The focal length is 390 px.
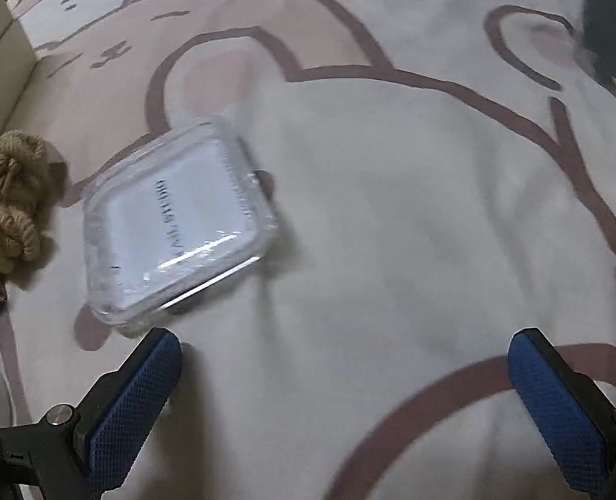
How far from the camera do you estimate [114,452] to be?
0.070 m

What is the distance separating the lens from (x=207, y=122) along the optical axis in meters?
0.173

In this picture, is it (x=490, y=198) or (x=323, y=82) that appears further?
(x=323, y=82)

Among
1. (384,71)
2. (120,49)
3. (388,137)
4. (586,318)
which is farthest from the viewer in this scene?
(120,49)

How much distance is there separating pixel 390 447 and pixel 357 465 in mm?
11

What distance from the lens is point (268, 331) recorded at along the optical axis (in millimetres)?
117

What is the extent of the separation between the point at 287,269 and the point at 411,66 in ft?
0.406

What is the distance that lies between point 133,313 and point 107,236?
0.132 ft

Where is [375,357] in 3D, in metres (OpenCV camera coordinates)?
(0.019, 0.032, 0.108)

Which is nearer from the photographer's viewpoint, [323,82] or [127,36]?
[323,82]

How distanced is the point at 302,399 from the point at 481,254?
0.073 metres

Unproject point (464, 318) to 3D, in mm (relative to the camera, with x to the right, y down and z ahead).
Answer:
(47, 22, 109)

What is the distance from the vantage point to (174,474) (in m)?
0.097

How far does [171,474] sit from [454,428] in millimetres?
83

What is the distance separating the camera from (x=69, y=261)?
0.475 feet

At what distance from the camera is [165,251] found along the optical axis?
0.455ft

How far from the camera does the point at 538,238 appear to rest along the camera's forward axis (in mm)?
119

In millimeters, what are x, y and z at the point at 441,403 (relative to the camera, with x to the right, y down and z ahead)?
(36, 44, 98)

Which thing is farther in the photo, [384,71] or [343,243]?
[384,71]

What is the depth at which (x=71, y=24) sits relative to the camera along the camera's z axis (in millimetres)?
293

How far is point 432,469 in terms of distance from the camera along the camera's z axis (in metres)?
0.088

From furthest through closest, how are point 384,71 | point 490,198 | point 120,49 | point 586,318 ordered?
1. point 120,49
2. point 384,71
3. point 490,198
4. point 586,318

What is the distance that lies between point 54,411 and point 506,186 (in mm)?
161
